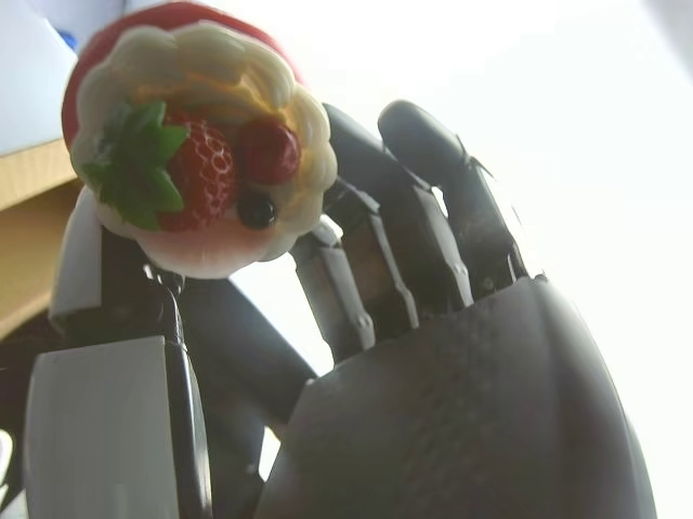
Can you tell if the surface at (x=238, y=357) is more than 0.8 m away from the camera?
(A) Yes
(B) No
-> B
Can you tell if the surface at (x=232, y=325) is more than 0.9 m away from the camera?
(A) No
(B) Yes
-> A
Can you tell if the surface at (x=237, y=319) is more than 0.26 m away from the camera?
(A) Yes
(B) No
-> A
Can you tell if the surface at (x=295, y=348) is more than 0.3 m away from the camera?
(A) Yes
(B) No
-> A
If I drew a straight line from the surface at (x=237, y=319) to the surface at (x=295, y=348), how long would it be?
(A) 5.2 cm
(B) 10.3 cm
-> B
